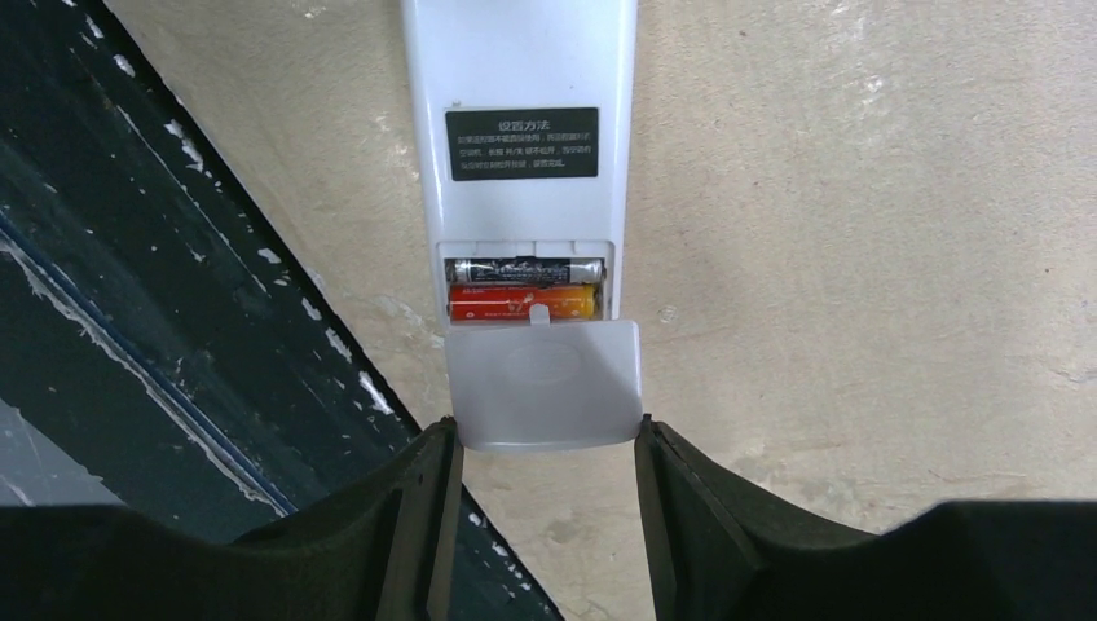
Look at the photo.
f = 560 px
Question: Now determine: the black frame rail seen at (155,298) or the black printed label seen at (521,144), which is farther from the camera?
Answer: black frame rail

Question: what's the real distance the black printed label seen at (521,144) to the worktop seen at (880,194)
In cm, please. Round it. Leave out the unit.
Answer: 11

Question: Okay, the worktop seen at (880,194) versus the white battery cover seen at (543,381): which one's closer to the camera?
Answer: white battery cover

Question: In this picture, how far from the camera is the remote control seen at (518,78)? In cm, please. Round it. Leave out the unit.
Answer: 13

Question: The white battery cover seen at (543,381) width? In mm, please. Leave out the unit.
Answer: 33

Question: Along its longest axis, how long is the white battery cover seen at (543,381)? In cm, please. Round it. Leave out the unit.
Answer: 5

